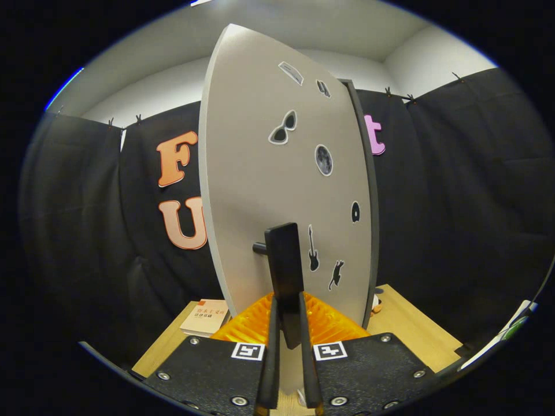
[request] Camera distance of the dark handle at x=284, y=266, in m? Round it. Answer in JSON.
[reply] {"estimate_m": 0.13}
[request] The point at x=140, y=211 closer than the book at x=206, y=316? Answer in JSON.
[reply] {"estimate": false}
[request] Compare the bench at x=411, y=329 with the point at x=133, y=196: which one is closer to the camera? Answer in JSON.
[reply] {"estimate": "bench at x=411, y=329"}
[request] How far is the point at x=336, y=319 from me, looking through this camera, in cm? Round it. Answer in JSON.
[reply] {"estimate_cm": 9}
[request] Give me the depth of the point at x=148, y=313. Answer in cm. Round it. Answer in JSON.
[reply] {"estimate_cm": 71}
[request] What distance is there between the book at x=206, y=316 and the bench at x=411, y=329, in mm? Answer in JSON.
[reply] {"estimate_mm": 736}
